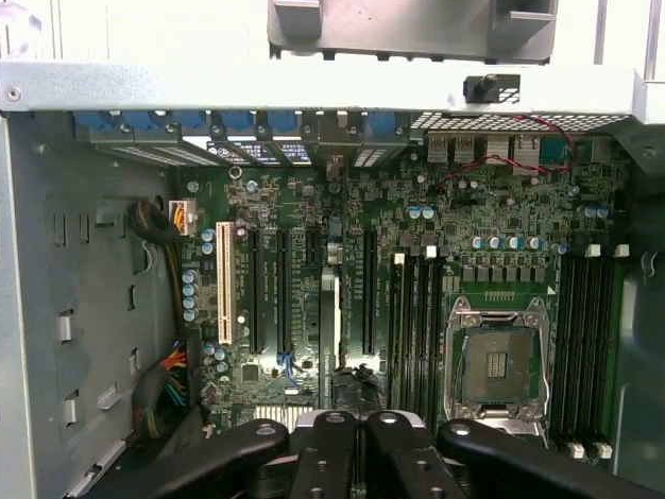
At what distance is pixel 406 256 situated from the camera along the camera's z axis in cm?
28.7

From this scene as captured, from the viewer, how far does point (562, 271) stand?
30.0cm

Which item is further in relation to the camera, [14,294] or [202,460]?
[14,294]

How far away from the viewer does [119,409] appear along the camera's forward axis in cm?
22.9

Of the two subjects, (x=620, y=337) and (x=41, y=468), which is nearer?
(x=41, y=468)

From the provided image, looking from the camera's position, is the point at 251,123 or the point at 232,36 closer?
the point at 251,123

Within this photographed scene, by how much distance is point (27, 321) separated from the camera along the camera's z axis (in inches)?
6.32

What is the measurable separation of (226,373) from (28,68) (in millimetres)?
227

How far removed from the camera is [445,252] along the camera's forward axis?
281mm

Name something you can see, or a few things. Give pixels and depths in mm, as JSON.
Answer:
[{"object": "CPU socket", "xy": [494, 363], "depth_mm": 306}, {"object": "motherboard", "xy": [304, 209], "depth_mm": 298}, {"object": "gpu", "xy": [333, 316], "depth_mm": 234}]

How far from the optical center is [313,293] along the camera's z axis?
304 millimetres

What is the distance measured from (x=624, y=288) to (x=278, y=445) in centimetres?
30.9

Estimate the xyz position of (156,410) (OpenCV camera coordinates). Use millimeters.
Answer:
(-109, 100, 256)

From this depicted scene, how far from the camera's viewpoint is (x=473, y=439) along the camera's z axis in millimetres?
92

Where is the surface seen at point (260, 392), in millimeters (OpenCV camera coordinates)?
(-53, 106, 309)

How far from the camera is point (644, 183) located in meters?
0.280

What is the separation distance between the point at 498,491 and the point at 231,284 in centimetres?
23.3
